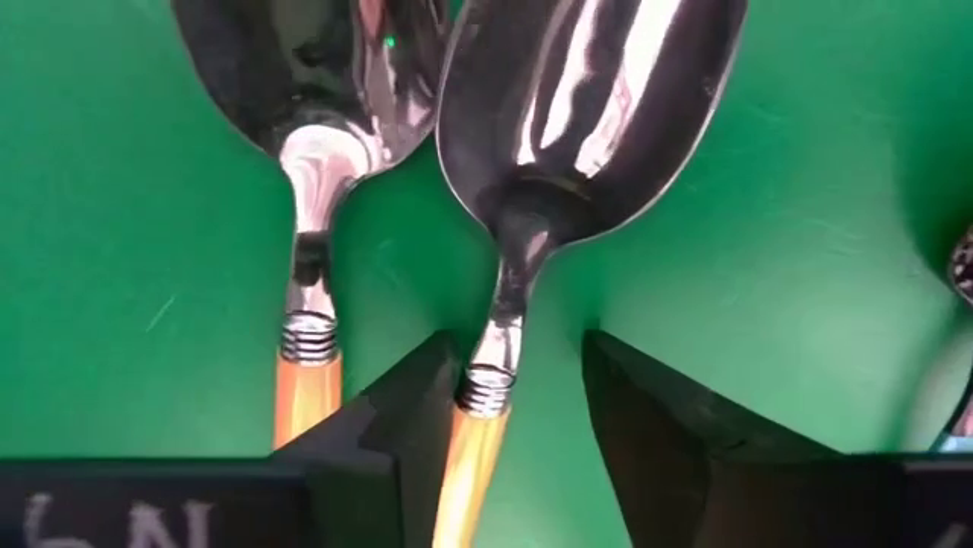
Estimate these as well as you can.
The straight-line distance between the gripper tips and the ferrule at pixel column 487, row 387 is 0.6in.
